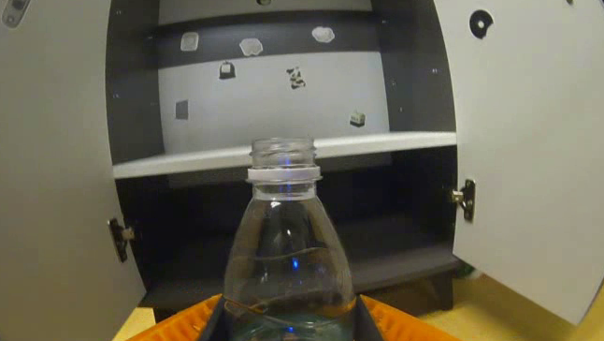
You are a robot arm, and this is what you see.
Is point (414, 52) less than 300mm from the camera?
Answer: no
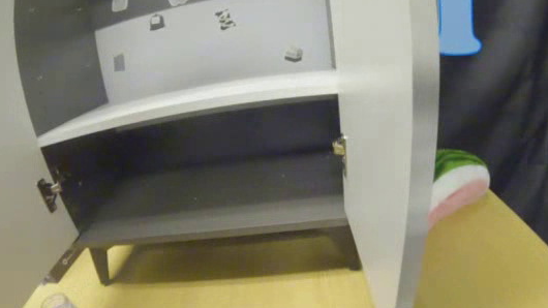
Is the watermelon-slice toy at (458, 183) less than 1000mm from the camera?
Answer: yes
